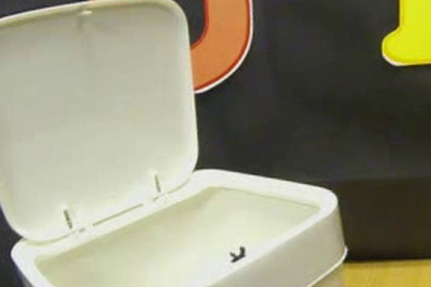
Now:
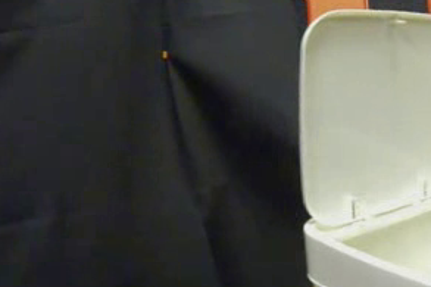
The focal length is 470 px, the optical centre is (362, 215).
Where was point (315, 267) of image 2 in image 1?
[32, 286]
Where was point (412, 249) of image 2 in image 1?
[149, 252]
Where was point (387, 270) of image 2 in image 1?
out of view
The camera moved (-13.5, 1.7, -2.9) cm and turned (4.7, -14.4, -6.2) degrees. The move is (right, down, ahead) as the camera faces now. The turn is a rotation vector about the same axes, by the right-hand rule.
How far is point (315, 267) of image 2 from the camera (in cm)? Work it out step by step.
Same point in image 1: (32, 286)
Lens distortion: too large to triangulate
Estimated depth: about 35.7 cm
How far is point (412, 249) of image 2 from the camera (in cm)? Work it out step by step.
Same point in image 1: (149, 252)
Lens distortion: too large to triangulate
Estimated depth: about 43.3 cm
